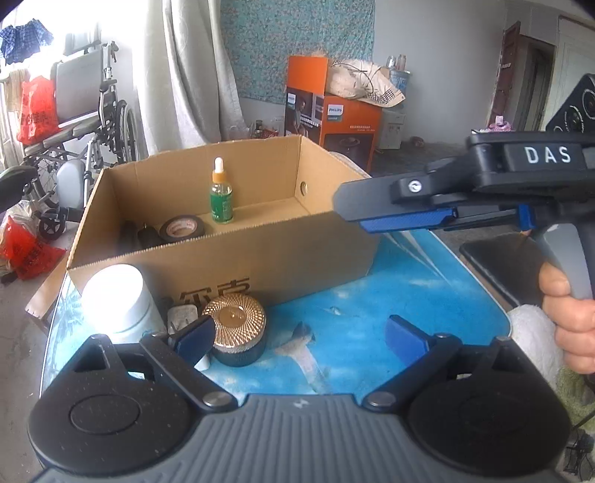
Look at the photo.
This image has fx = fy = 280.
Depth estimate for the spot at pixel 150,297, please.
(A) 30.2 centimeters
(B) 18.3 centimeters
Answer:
(B)
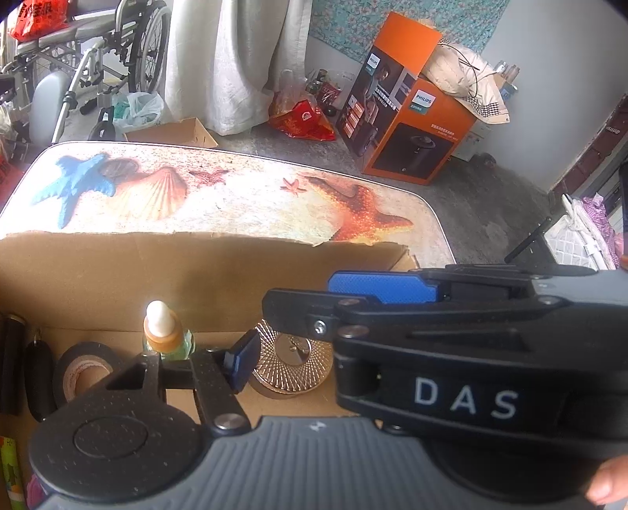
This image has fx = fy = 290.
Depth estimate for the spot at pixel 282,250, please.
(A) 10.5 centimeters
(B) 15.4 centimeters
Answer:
(B)
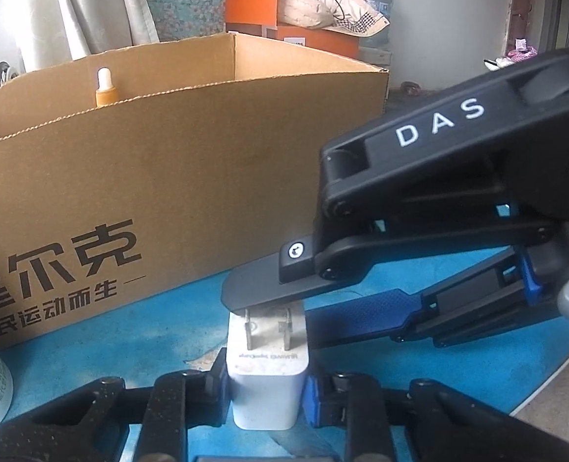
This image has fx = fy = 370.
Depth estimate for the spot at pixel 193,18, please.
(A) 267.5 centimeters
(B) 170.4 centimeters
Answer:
(B)
